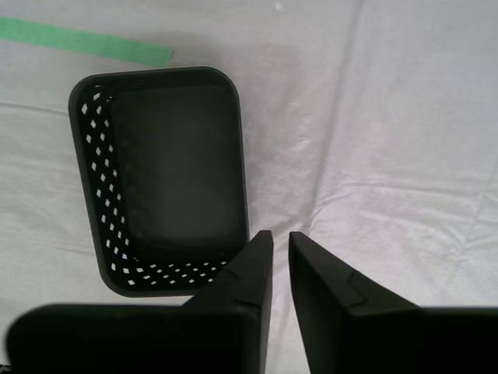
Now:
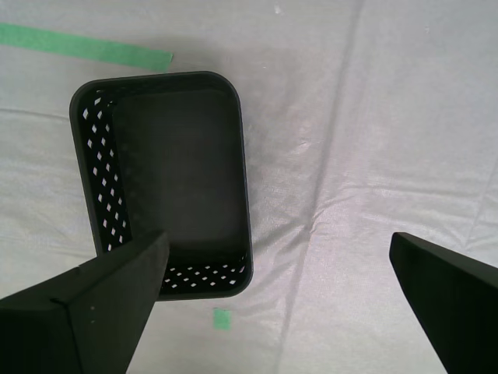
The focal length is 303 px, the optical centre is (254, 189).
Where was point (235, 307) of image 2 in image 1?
hidden
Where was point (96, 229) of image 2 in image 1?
[94, 224]
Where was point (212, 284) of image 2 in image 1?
[210, 280]
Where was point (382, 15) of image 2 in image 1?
[383, 12]
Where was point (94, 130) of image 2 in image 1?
[93, 125]
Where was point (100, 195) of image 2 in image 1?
[99, 190]
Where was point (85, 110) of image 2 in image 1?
[85, 105]
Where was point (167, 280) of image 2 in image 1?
[166, 276]
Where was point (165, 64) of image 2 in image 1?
[165, 59]
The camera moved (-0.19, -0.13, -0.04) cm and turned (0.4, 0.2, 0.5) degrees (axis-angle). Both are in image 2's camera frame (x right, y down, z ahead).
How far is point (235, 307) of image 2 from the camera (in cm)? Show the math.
Match in image 1: hidden, so can't triangulate
Depth by eye: about 33.9 cm
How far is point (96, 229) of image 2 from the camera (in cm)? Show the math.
Match in image 1: (94, 224)
Lens distortion: small
With the camera's turn undone = (94, 224) rotated by (-0.4, -0.2, -0.5) degrees = (93, 228)
Disparity in x = 93 - 96 = -3 px, too small to triangulate
Depth by eye: about 26.0 cm
